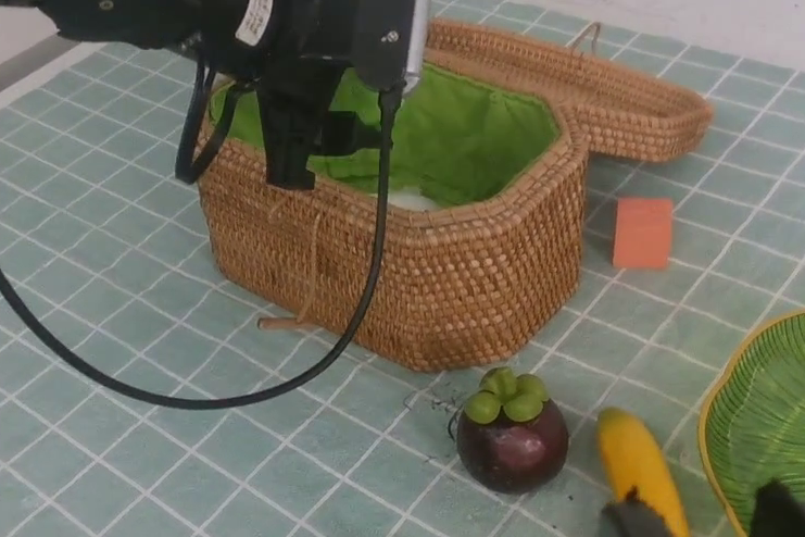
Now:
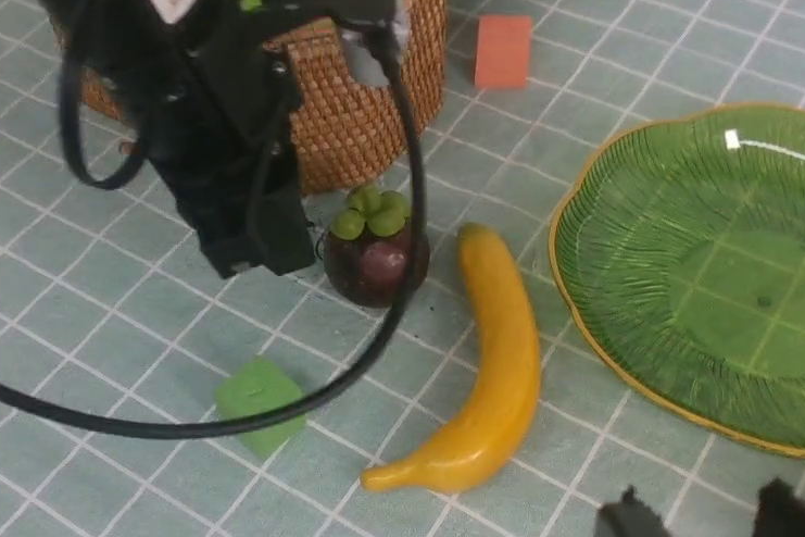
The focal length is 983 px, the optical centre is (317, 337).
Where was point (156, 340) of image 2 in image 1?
[285, 517]
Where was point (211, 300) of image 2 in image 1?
[341, 477]
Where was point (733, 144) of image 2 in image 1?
out of view
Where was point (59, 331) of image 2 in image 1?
[190, 503]
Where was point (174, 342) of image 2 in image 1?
[302, 520]
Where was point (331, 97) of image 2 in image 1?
[468, 279]
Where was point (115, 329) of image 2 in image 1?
[245, 504]
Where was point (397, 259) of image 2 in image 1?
[534, 445]
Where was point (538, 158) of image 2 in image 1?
[682, 341]
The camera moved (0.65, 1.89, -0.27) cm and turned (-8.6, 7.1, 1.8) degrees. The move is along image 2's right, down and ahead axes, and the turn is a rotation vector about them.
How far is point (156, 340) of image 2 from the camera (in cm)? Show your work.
In image 1: (285, 517)
Lens distortion: small
Corrected for the turn = (285, 517) rotated by (8.6, -7.1, -1.8) degrees = (167, 371)
Disparity in y = 371 - 340 = 31 px
Pixels from centre = 371 - 337 = 34 px
Depth = (focal length * move down - pixels from centre * move ahead) / disparity = (983 * 1.89 - 34 * (-0.27)) / 31 = (1857.87 - (-9.18)) / 31 = 1867.05 / 31 = 60.2 cm
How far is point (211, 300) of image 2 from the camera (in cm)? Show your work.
In image 1: (341, 477)
Lens distortion: small
Corrected for the turn = (341, 477) rotated by (8.6, -7.1, -1.8) degrees = (221, 330)
Disparity in y = 330 - 300 = 30 px
Pixels from centre = 330 - 337 = -7 px
Depth = (focal length * move down - pixels from centre * move ahead) / disparity = (983 * 1.89 - (-7) * (-0.27)) / 30 = (1857.87 - 1.89) / 30 = 1855.98 / 30 = 61.9 cm
